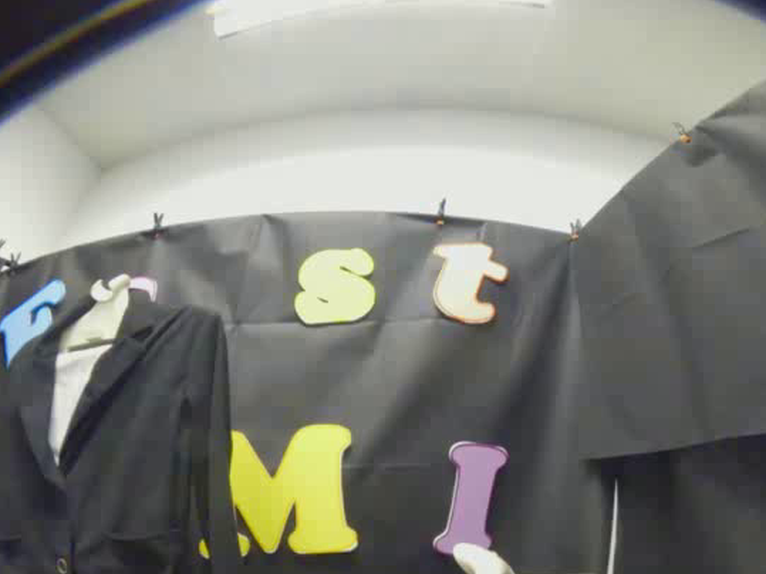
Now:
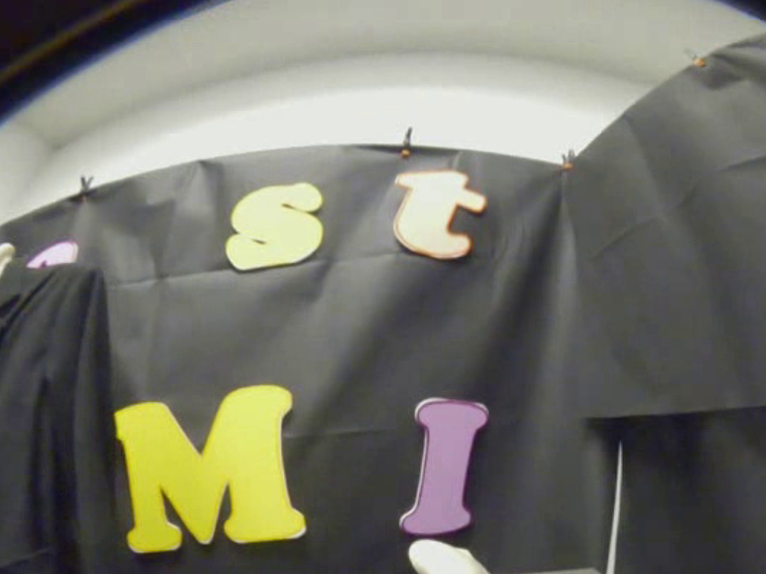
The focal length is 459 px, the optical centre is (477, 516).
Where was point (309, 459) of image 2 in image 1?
[362, 487]
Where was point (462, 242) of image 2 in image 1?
[488, 309]
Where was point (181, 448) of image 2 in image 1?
[255, 471]
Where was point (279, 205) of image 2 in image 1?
[337, 267]
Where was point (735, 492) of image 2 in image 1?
[702, 511]
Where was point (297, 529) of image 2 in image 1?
[350, 544]
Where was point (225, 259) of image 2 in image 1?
[293, 312]
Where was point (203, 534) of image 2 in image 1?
[269, 545]
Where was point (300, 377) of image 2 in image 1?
[357, 418]
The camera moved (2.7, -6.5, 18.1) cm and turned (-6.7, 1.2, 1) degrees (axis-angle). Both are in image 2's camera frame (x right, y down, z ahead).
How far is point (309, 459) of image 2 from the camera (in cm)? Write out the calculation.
Match in image 1: (362, 487)
Lens distortion: too large to triangulate
Depth: about 77.9 cm
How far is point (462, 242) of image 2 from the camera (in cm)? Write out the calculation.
Match in image 1: (488, 309)
Lens distortion: too large to triangulate
Depth: about 74.0 cm
